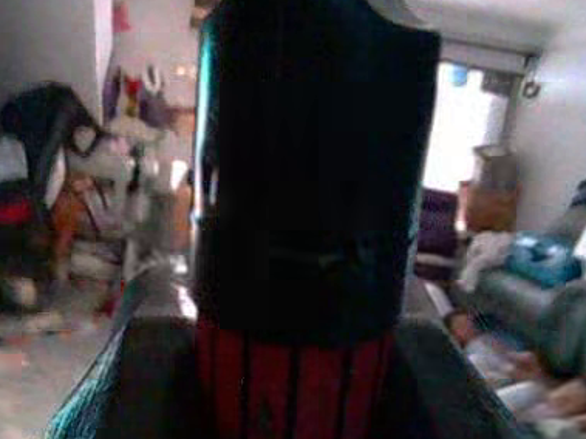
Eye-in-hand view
Q: What is the distance between the red-and-black dustpan handle seen at (291, 424) and point (229, 356), measured point to point? Answer in a sentence.
A: Going straight from the red-and-black dustpan handle seen at (291, 424) to point (229, 356) covers 10 millimetres.
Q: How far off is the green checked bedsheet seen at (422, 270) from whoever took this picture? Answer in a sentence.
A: I'd need a view that shows the green checked bedsheet, and this one doesn't.
Q: depth from camera for point (220, 364)
Tell me briefly.
A: The picture puts point (220, 364) at a depth of 63 millimetres.
